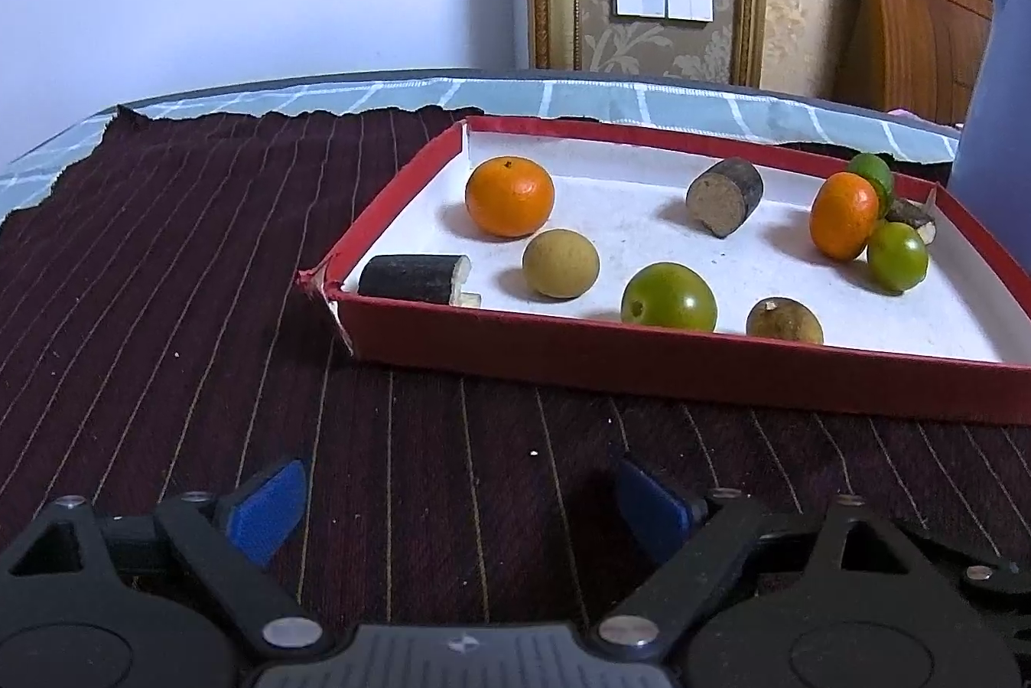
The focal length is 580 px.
Prompt: In the camera's view, which way would the orange at pixel (510, 195) need to slide to line up with the green fruit at pixel (668, 296): left or right? Answer in JSON.
Response: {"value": "right"}

Prompt: If the orange at pixel (510, 195) were nudged slightly to the left in the image, would the gap between it and the green fruit at pixel (668, 296) in the photo shrink? Answer in JSON.
Response: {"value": "no"}

